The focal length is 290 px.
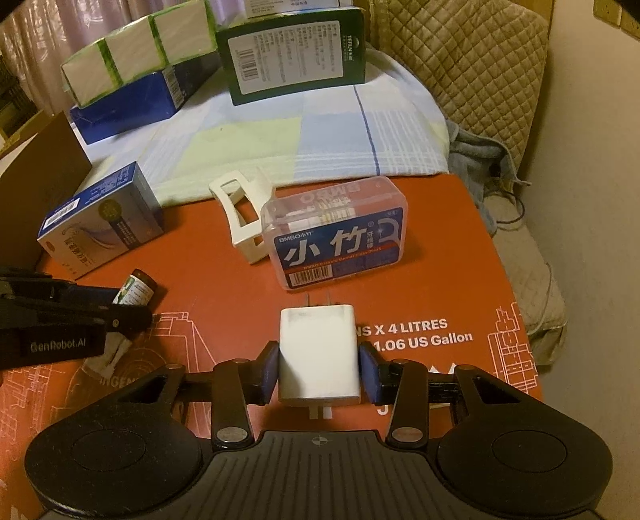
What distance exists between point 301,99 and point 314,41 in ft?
0.299

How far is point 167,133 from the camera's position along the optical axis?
14.17 inches

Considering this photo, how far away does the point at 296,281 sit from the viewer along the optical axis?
7.48 inches

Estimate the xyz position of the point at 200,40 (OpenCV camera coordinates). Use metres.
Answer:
(-0.176, -0.348, 0.312)

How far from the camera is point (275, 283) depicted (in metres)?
0.208

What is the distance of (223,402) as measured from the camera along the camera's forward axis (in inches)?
2.76

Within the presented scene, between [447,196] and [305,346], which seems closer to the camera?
[305,346]

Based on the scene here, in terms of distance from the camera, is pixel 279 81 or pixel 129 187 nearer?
pixel 129 187

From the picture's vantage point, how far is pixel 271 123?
332 mm

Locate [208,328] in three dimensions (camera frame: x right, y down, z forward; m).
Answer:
(-0.076, 0.035, 0.192)

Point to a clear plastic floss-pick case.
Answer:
(336, 236)

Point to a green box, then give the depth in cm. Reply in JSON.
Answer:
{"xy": [296, 55], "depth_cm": 33.2}

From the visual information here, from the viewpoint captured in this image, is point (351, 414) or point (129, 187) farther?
point (129, 187)

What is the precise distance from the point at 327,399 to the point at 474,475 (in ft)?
0.285

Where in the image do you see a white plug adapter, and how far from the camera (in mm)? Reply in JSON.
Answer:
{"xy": [317, 353], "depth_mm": 132}

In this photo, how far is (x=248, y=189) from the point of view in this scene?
0.228m

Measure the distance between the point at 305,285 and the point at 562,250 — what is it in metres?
0.734

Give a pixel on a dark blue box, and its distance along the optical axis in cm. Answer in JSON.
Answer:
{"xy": [128, 104], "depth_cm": 36.0}

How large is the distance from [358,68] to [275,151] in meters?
0.216

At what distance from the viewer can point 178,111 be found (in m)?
0.402

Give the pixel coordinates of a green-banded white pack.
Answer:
(140, 48)

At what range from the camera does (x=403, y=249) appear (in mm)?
192
